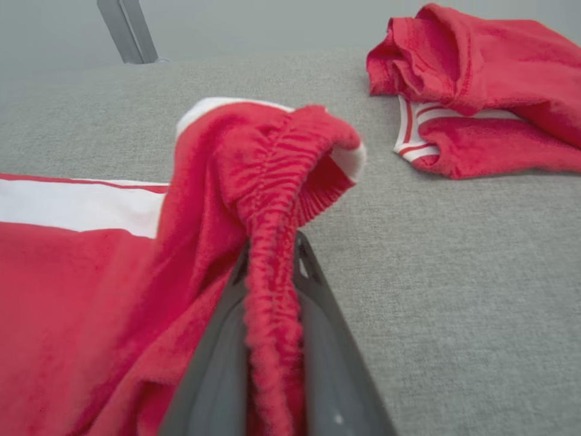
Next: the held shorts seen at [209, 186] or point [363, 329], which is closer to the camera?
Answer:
held shorts seen at [209, 186]
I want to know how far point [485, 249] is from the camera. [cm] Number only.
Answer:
16.4
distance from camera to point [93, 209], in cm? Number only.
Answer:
16.2
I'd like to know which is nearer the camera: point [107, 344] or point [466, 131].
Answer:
point [107, 344]
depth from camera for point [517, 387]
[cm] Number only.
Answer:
12.8
